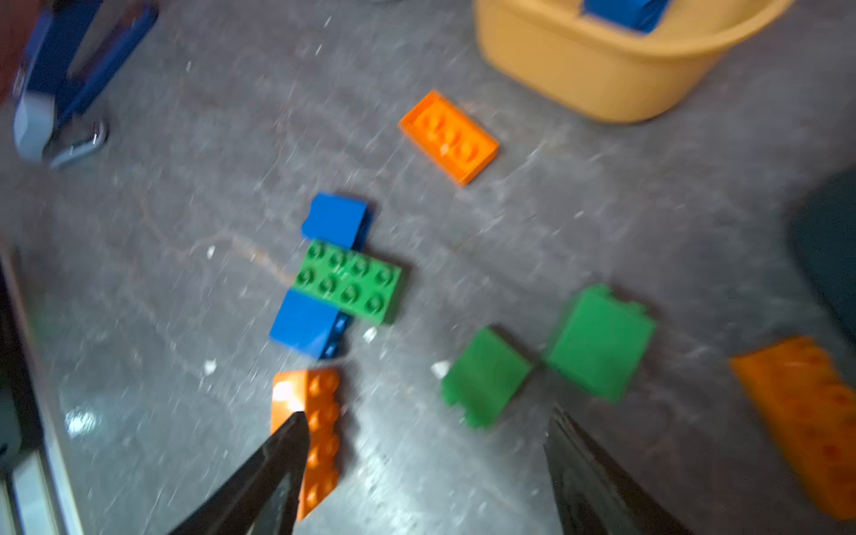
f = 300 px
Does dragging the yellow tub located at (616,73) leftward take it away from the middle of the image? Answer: no
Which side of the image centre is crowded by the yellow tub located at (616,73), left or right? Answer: right
